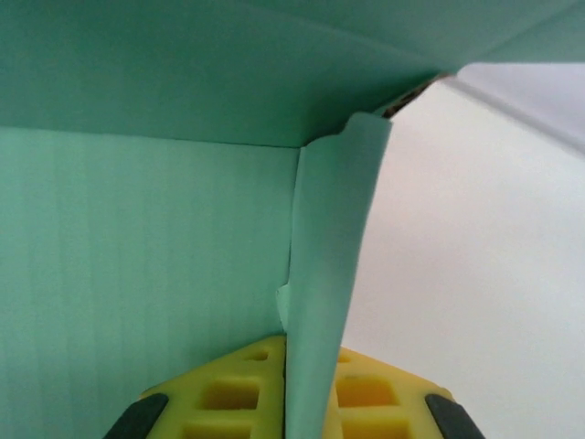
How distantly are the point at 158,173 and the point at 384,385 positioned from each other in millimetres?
65

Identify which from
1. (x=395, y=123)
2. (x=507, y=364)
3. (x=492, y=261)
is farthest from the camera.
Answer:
(x=395, y=123)

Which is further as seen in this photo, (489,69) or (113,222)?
(489,69)

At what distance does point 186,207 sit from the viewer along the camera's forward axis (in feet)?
0.270

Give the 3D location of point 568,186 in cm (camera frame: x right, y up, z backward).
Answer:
(27.7, 3.3, -35.8)

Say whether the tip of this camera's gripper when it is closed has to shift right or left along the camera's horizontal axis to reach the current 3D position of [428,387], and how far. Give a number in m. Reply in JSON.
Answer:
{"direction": "right", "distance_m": 0.025}

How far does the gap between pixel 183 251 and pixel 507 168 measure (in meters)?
0.374

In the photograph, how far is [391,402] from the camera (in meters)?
0.065

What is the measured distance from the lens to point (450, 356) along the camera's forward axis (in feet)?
0.876

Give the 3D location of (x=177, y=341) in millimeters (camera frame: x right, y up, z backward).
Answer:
(-28, -30, -87)

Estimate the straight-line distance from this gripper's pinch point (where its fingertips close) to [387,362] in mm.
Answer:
194

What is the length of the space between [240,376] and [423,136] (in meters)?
0.353

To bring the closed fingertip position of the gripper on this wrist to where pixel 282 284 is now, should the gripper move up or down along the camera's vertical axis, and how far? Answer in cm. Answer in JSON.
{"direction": "up", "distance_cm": 1.9}

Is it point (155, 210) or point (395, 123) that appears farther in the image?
point (395, 123)

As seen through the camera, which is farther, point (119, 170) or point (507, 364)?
point (507, 364)

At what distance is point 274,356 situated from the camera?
7.9 centimetres

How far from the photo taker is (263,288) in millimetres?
90

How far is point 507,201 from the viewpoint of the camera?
1.118 feet

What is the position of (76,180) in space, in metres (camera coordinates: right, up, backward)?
(-0.047, 0.008, -0.076)

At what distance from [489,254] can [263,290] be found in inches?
11.22

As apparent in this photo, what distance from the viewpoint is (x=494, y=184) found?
1.148 ft

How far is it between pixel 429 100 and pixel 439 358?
10.88 inches

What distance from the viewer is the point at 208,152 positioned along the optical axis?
0.082 m

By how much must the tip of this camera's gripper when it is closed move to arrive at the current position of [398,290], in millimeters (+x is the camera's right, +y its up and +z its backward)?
(83, -22, -194)

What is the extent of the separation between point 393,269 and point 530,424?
14.2cm

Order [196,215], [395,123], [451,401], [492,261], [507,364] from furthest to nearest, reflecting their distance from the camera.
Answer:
[395,123], [492,261], [507,364], [196,215], [451,401]

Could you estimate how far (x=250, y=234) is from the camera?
3.43 inches
